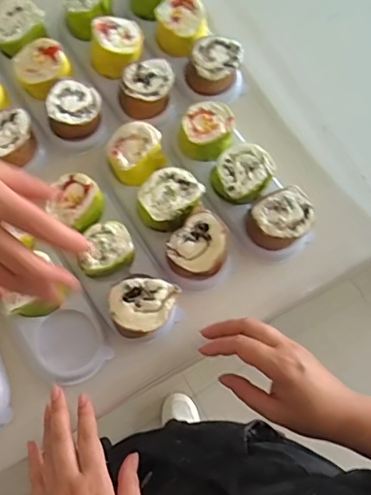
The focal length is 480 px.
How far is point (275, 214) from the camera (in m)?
0.495
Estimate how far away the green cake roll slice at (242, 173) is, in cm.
53.7
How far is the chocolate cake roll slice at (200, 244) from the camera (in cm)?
50.6
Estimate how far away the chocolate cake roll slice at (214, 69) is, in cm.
57.6
